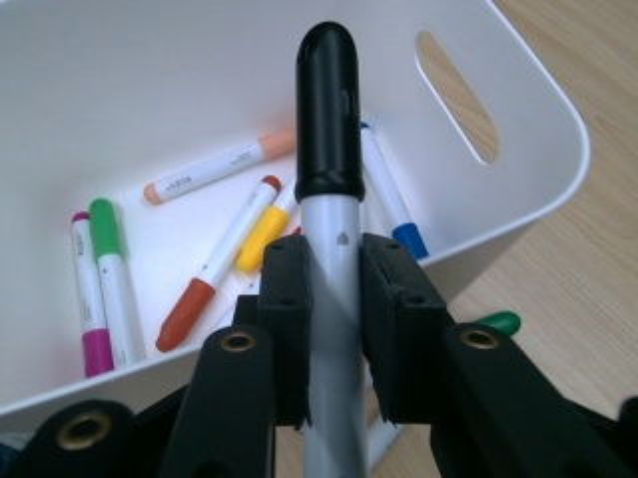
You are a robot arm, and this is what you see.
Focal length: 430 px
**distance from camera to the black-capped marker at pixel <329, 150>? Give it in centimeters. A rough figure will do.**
Around 11 centimeters.

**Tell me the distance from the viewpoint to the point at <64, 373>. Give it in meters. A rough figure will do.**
Close to 0.23 meters.

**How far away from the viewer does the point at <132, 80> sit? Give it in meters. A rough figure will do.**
Depth: 0.25 meters.

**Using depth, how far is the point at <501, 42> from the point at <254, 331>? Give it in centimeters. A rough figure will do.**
Roughly 16 centimeters in a straight line.

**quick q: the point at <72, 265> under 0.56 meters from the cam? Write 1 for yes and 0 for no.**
1

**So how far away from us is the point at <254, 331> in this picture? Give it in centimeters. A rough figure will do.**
Around 7 centimeters.

